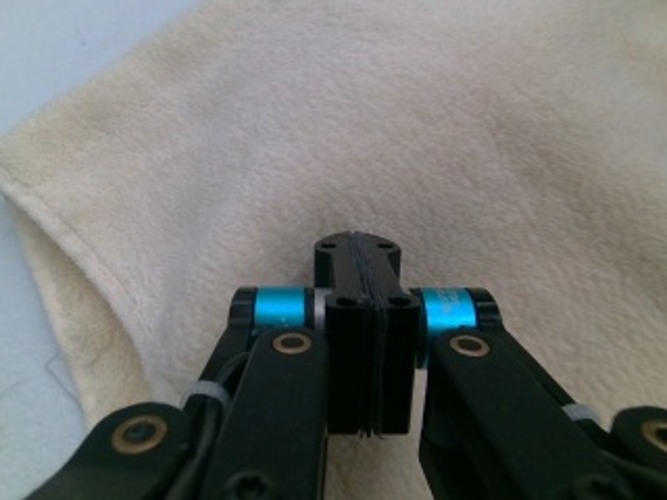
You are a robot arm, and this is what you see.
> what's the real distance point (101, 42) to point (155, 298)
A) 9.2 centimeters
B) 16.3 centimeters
B)
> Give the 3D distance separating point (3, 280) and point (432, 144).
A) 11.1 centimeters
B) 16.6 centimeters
B)
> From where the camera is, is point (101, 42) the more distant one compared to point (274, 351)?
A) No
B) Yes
B)
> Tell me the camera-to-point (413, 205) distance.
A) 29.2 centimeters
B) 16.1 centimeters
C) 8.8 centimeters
B)
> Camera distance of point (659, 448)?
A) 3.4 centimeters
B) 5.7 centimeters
B)
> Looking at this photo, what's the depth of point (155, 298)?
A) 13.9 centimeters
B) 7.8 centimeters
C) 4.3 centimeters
A)
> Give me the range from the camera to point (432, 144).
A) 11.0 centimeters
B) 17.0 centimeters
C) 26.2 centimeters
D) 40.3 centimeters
B)
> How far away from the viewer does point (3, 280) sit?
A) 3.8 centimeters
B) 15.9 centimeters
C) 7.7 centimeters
B)
